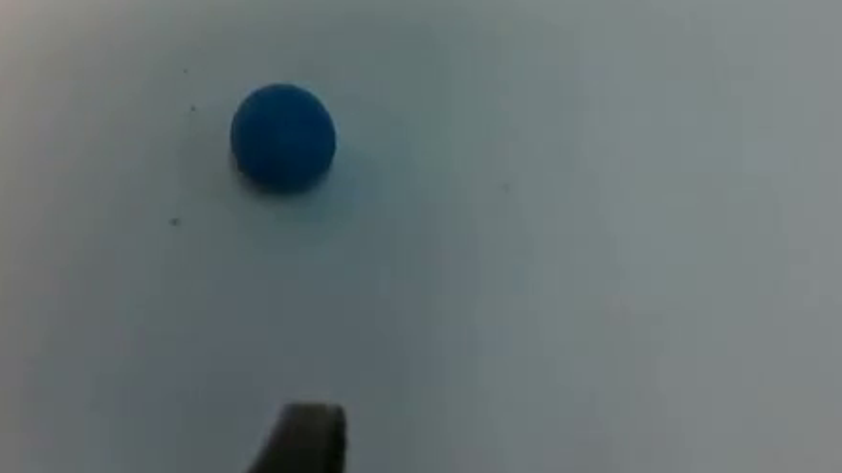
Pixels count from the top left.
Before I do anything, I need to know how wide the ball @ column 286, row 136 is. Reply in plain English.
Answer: Close to 4.2 cm.
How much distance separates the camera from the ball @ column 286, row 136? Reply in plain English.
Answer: 45.3 cm from the camera.
